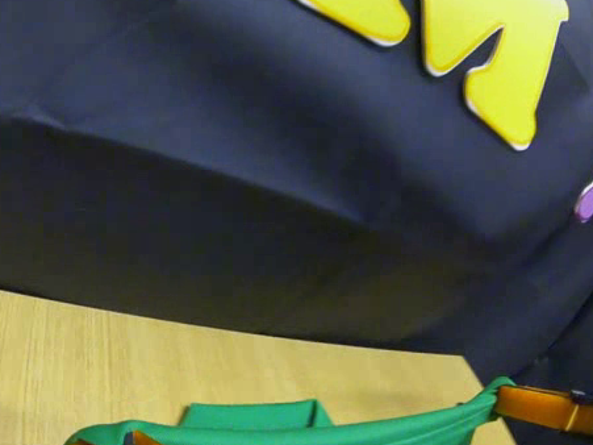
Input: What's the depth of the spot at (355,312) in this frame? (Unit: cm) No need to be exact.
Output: 48 cm.
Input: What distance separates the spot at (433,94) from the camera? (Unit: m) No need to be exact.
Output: 0.34 m.
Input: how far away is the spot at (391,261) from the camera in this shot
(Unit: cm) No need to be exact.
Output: 44 cm.
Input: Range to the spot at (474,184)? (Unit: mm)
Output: 427 mm.
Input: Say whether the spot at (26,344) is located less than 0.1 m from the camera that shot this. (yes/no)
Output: No.
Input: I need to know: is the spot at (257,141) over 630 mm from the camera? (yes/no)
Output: No.
